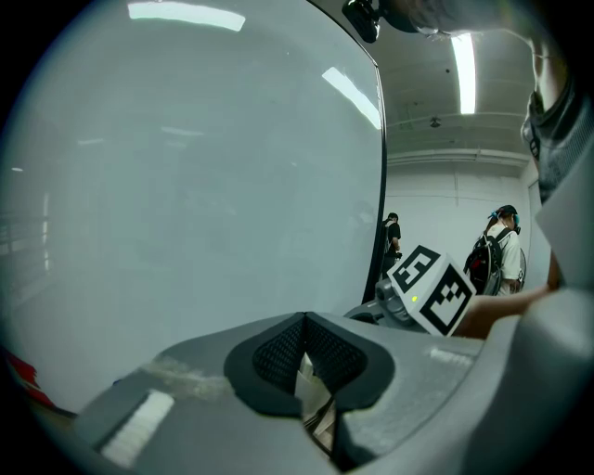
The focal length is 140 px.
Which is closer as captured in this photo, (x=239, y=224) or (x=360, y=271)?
(x=239, y=224)

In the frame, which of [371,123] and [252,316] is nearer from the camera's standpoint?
[252,316]

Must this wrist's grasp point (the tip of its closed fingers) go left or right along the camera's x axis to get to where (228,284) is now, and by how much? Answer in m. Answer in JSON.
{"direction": "left", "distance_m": 0.072}

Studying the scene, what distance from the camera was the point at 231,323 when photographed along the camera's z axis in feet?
0.40

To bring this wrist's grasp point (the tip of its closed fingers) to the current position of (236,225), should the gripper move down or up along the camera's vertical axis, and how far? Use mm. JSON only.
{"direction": "up", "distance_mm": 65}

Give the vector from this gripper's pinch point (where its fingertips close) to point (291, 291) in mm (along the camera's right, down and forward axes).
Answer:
(-16, 14, 60)

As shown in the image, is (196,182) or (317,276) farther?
(317,276)

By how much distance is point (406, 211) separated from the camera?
8.400 ft

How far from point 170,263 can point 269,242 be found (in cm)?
9.1

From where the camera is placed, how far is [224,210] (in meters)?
0.11

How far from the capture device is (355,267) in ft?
0.83

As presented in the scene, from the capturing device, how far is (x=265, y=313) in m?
0.15

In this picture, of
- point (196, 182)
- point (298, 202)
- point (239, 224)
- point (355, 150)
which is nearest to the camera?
point (196, 182)

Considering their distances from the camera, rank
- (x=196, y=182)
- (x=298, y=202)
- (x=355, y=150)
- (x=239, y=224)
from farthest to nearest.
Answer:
1. (x=355, y=150)
2. (x=298, y=202)
3. (x=239, y=224)
4. (x=196, y=182)

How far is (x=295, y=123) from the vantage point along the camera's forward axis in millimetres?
140

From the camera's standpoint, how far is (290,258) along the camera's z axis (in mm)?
162

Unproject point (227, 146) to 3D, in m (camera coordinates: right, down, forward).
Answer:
(-0.061, -0.081, 0.102)

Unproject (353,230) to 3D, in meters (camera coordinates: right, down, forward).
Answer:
(0.097, -0.014, 0.236)

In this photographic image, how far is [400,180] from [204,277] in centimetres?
405.1

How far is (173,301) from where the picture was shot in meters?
0.09

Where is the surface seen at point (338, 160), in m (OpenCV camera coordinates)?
(0.062, -0.120, 0.196)

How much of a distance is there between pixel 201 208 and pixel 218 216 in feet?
0.05

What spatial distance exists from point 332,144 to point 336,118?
0.06 meters

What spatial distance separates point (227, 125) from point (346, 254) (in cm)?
23.8

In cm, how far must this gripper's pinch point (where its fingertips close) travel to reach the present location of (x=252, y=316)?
7.1

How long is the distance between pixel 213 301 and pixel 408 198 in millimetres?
3745

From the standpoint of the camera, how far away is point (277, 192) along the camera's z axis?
0.460 ft
